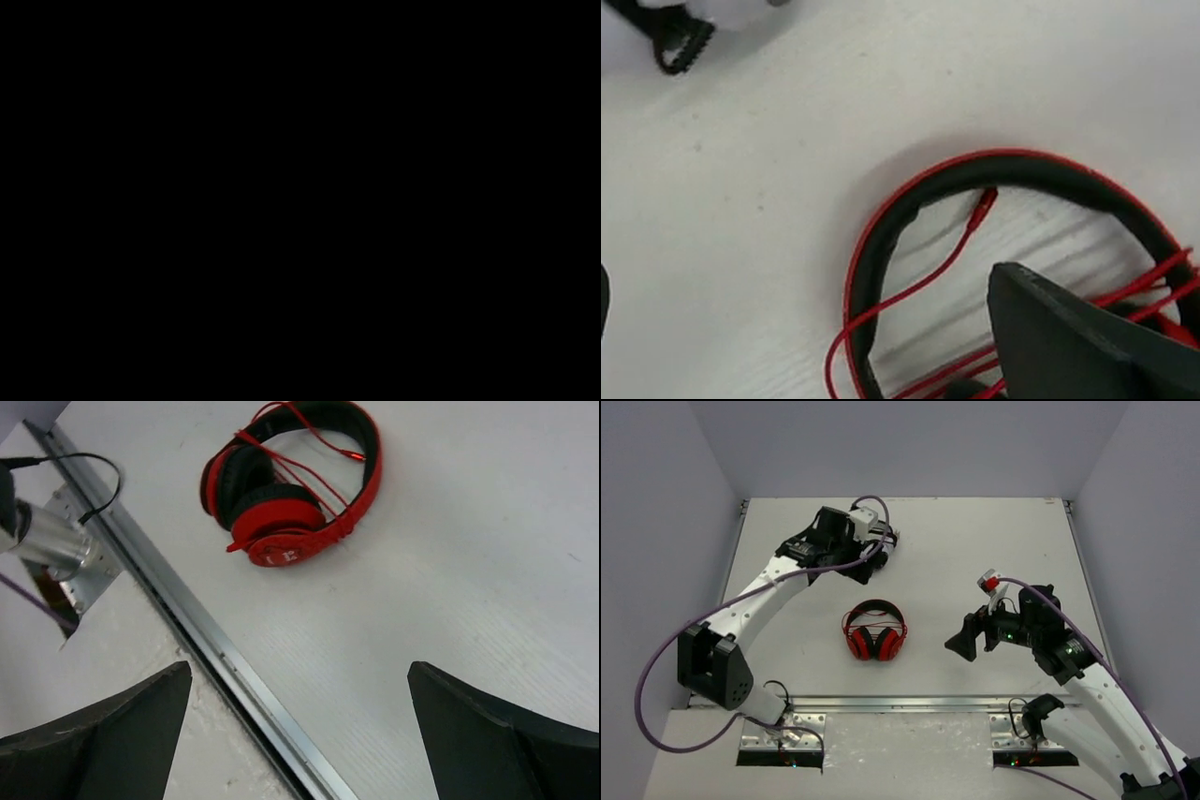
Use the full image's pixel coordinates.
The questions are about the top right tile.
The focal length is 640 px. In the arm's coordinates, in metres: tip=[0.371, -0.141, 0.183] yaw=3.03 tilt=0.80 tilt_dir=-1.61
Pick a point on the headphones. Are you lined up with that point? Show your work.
Headphones: pixel (1036, 168)
Where the gripper would land if it went straight down: (836, 203)
Gap right in the image ~ 0.093 m
Gap up in the image ~ 0.020 m
Image right, in the arm's axes = (cos(yaw), sin(yaw)) = (cos(3.03), sin(3.03)) = (-0.994, 0.111)
Image up, in the arm's axes = (-sin(yaw), cos(yaw)) = (-0.111, -0.994)
Move = gap right * image right + gap up * image up = 0.093 * (-0.994, 0.111) + 0.020 * (-0.111, -0.994) = (-0.095, -0.010) m
New position = tip + move = (0.371, -0.141) + (-0.095, -0.010) = (0.276, -0.151) m
Distance to move = sqrt((-0.095)**2 + (-0.010)**2) = 0.096 m
Lined up (within 0.02 m)? 0.096 >= 0.02, so no
